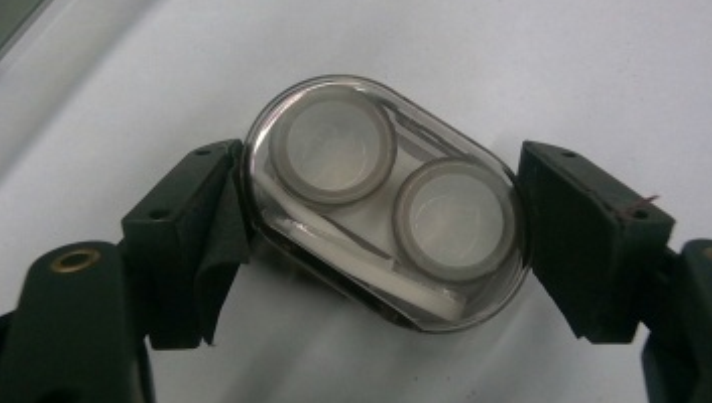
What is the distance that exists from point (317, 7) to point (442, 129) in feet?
0.167

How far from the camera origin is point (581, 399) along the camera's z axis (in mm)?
101

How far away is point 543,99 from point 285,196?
0.071 meters

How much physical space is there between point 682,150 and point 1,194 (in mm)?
170

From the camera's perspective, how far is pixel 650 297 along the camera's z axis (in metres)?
0.067

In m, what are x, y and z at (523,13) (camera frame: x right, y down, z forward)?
(0.044, -0.050, 0.115)

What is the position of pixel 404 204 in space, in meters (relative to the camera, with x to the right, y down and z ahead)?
(0.010, 0.001, 0.089)

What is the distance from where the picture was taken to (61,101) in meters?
0.109

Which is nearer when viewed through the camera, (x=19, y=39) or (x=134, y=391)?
(x=134, y=391)

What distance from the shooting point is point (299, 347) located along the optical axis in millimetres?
102

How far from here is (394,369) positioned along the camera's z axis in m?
0.101

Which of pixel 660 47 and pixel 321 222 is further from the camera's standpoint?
pixel 660 47

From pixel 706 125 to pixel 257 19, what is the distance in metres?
0.120

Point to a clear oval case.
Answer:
[384, 216]

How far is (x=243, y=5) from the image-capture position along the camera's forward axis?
11.4 cm

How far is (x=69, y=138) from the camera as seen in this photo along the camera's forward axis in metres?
0.108

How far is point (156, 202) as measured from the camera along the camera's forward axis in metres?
0.069
